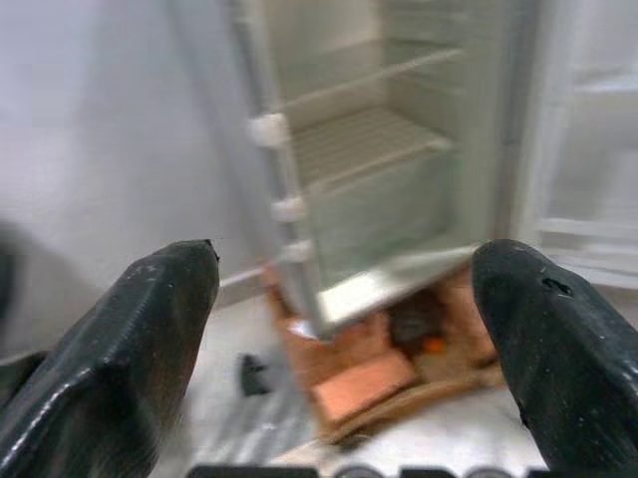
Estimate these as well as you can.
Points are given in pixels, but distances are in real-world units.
How distant is the spot at (504,334) from the spot at (563,150)?
=> 66.7 cm.
How much is the distance from the spot at (281,447) to the spot at (472,336)?
=> 45.3 cm.
distance camera the spot at (30,270)
=> 92.7 cm.
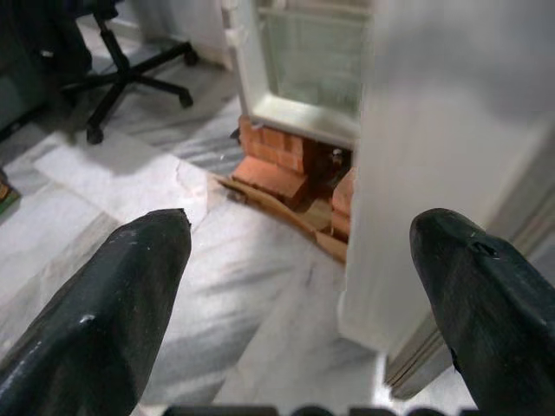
How distant is the spot at (231,259) from the spot at (314,120)?
=> 39.7 cm.
How much is the distance from the spot at (211,334) to the spot at (233,393)?
=> 13.4 cm.
distance camera the spot at (316,380)
=> 70.5 cm.
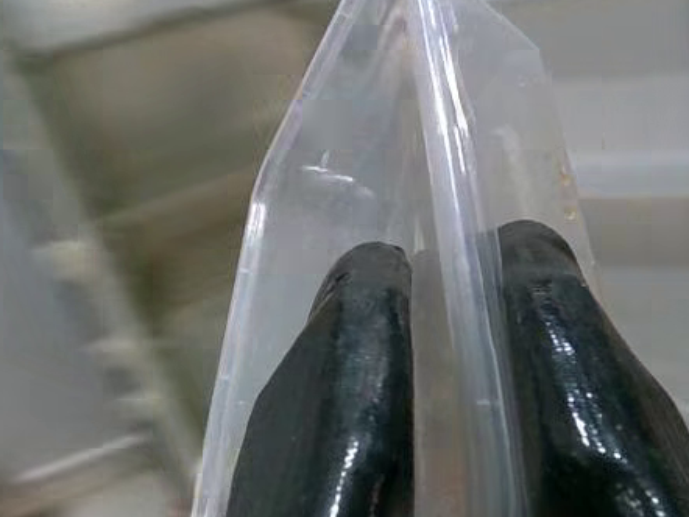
How distant is the spot at (507,299) from the spot at (360,274)?
=> 1.8 cm.
How much is the distance from the spot at (292,357) to the spot at (554,343)?
=> 2.8 cm.
distance camera the spot at (250,277)
=> 16.3 cm.
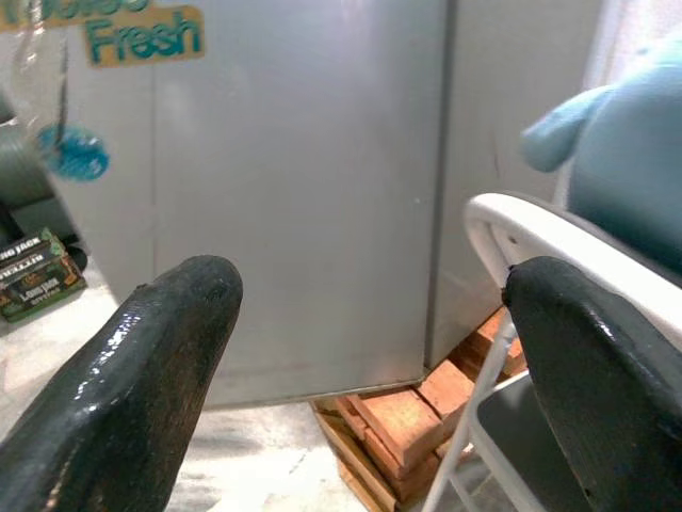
How distant is the spot at (137,88) from the spot at (143,485)?
=> 43.7 cm.
How much is the distance from the spot at (164,427) to the spot at (418,413)?
=> 73.2 cm.
distance camera the spot at (140,322)
=> 6.5 cm.
